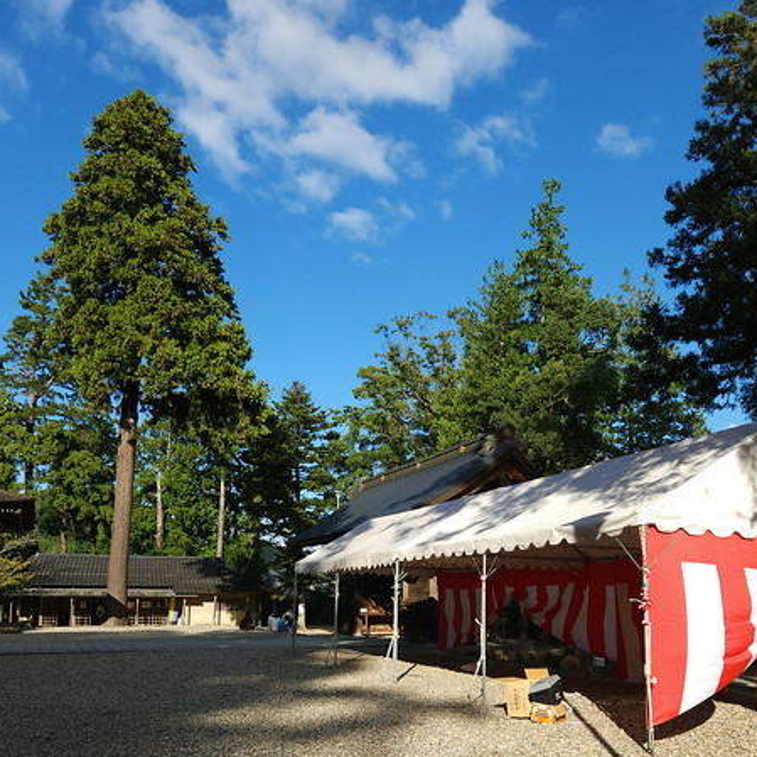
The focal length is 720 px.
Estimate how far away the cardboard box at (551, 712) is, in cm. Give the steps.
Endpoints: (529, 713), (567, 713)
Physical size ≈ 42.8 cm
Size in pixels = 567 - 529 = 38 px
Depth = focal length · physical size / size in pixels = 720 · 42.8 / 38 = 810.9 cm
